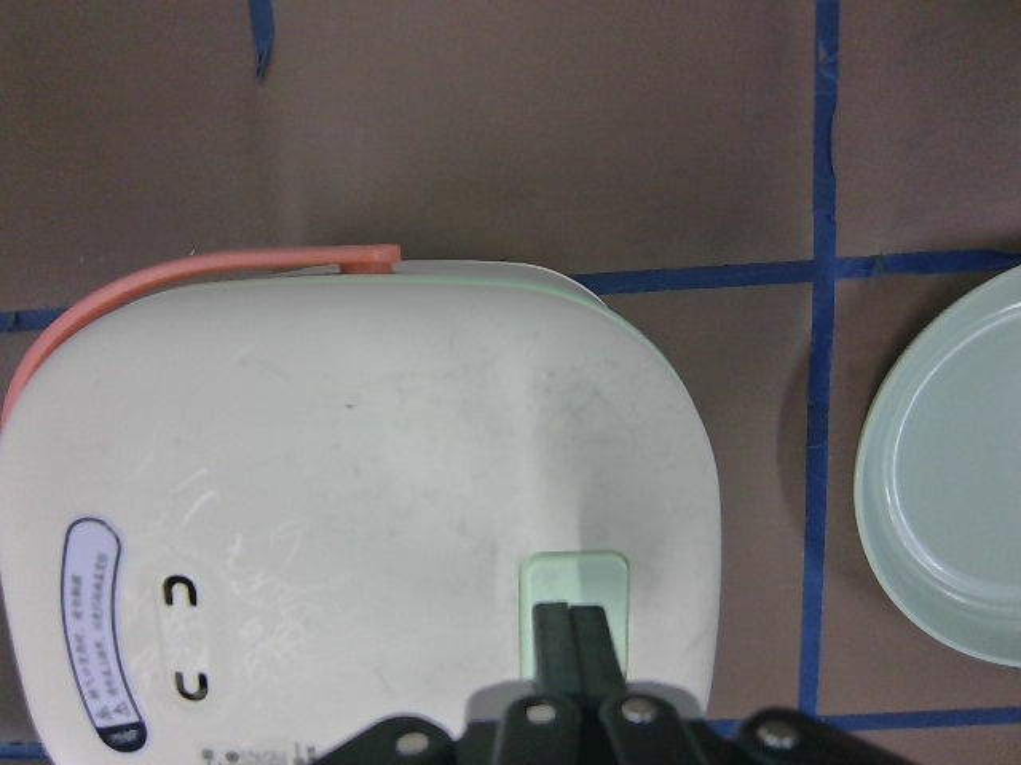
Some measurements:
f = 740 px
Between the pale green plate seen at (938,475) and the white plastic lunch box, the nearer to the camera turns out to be the white plastic lunch box.
